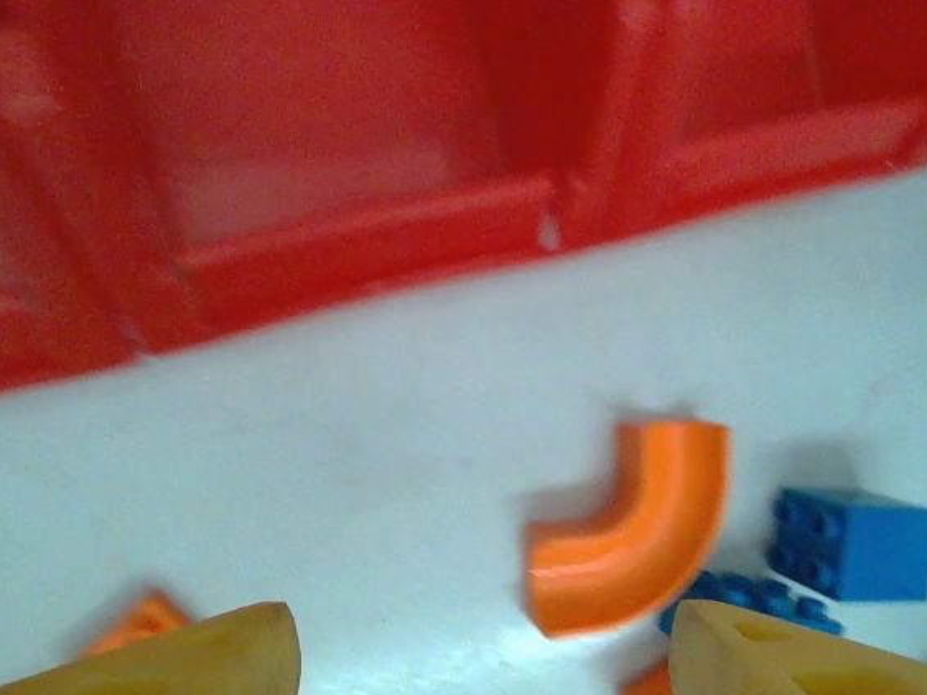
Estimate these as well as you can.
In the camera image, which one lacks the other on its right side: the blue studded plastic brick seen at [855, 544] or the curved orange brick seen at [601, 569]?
the blue studded plastic brick
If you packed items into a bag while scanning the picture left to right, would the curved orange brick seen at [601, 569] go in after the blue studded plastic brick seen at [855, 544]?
no
